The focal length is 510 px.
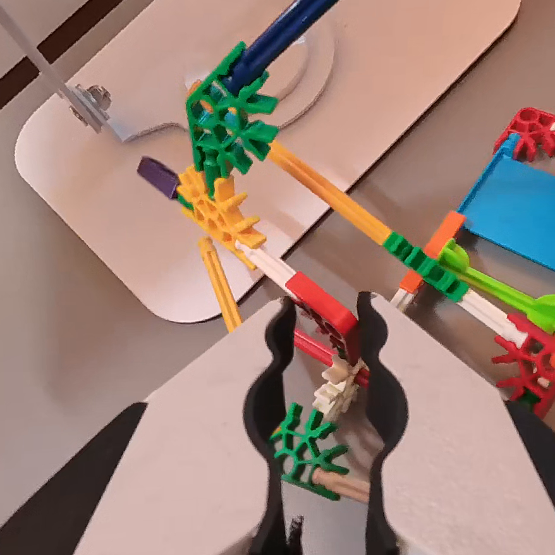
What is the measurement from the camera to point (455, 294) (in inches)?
6.19

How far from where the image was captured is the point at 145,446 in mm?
84

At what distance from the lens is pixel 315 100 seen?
0.807 ft

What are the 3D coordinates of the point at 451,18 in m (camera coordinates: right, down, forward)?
(0.082, -0.116, 0.247)

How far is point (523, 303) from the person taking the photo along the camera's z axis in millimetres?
172

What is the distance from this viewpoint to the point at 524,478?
71 millimetres

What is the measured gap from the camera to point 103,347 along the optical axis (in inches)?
9.06

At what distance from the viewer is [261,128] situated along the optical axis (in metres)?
0.14

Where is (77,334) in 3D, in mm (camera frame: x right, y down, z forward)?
(-88, 28, 237)

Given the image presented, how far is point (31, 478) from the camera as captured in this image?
0.697ft

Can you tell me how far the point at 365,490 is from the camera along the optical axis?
0.482 ft
